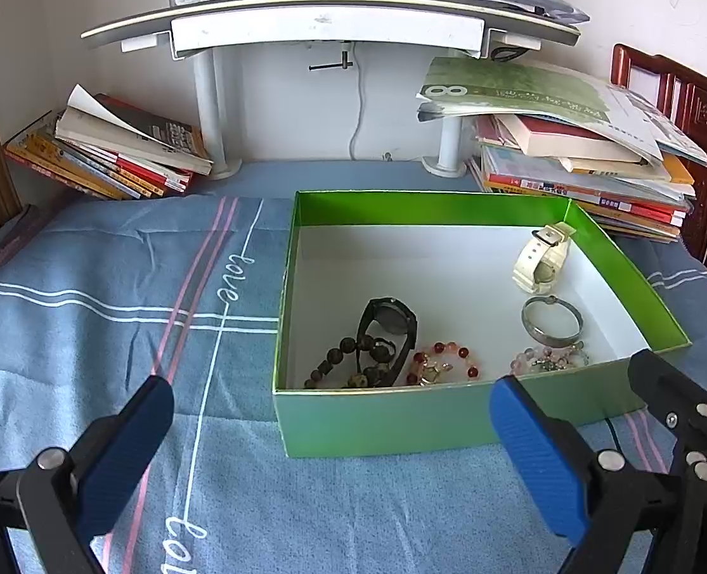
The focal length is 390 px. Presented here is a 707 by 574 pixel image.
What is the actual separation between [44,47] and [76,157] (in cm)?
25.9

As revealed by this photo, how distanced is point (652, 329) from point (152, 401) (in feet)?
1.042

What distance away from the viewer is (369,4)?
232 millimetres

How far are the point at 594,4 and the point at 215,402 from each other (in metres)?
0.766

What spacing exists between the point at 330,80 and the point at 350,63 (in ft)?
0.200

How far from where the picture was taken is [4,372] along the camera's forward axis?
23.2cm

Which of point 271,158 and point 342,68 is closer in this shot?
point 342,68

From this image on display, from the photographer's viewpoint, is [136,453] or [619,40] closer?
[136,453]

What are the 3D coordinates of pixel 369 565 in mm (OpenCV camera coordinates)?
(11, 149, 170)

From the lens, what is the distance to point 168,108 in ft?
1.698

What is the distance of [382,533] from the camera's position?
0.185m

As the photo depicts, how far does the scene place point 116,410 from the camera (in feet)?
0.749

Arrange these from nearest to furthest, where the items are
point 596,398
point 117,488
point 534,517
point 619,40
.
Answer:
point 117,488
point 534,517
point 596,398
point 619,40

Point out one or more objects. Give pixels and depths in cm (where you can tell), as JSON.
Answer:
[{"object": "white stand", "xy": [330, 24], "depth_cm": 23.9}, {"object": "dark bead bracelet", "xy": [352, 360]}, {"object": "pink bead bracelet", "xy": [552, 358]}, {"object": "white watch", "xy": [543, 258]}, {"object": "green box", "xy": [381, 420], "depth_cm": 19.1}, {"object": "red bead bracelet", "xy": [444, 363]}]

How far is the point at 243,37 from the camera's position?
240 mm

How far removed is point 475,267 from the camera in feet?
1.198

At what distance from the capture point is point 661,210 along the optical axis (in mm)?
388

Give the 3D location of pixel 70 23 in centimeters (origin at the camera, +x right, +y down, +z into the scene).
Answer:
(-45.0, -42.1, 39.1)
